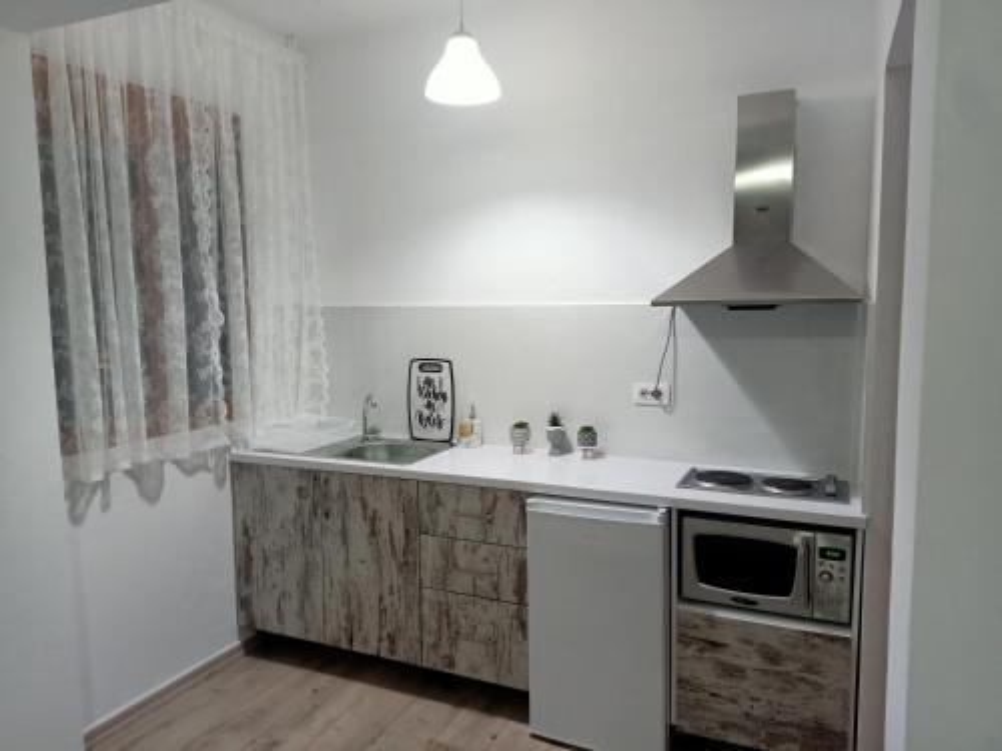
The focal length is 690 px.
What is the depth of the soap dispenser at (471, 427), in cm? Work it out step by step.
Opposite edges: (471, 403), (471, 447)
True span ~ 19.0 cm
Span in the image = 447 - 403 = 44 px
Distance from the camera = focal length * true span / span in the image = 690 * 19.0 / 44 = 298.0 cm
